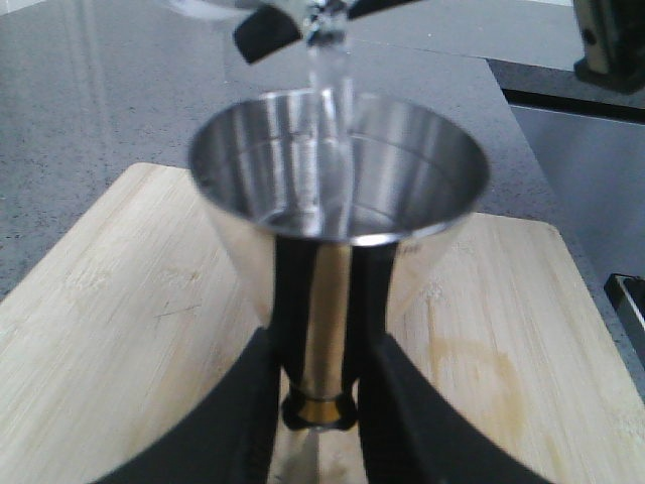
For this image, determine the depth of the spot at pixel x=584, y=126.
75.0 centimetres
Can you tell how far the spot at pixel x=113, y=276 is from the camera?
23.7 centimetres
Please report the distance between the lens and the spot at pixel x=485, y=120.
51.6 centimetres
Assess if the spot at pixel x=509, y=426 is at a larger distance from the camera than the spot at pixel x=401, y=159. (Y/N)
Y
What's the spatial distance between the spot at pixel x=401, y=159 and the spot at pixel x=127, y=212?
22.5 centimetres
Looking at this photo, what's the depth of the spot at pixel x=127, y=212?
28.1 centimetres
